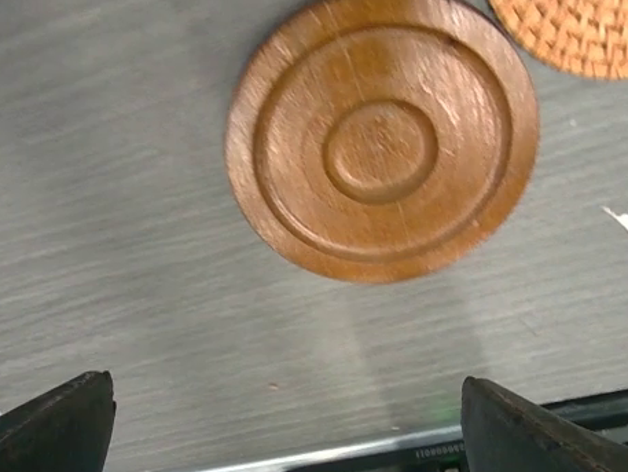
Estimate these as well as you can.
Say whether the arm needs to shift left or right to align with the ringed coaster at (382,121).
Right!
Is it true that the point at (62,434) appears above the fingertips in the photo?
No.
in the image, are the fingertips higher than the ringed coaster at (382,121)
No.
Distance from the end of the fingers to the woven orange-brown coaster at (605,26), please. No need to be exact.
roughly 15 cm
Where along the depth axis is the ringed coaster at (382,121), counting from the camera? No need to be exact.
21 cm.
